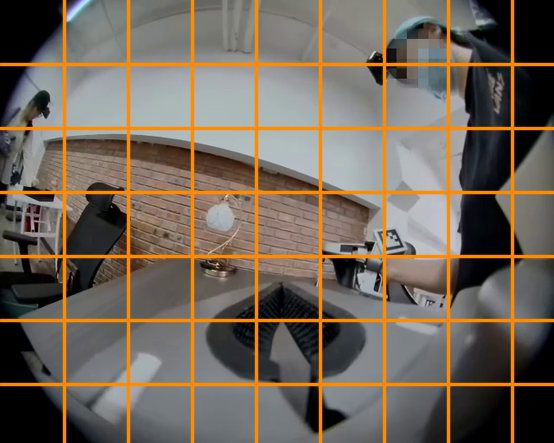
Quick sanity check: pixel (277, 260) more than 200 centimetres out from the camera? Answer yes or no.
no
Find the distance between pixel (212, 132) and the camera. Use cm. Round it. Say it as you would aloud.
sixty-six centimetres
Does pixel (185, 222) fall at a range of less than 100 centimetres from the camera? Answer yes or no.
yes
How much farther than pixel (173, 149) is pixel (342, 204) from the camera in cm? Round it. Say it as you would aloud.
thirty centimetres
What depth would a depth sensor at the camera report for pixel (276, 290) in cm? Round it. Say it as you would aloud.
ten centimetres
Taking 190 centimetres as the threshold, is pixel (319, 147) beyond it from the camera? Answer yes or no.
no
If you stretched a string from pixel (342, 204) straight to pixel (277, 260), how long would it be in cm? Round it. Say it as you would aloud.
sixty-eight centimetres
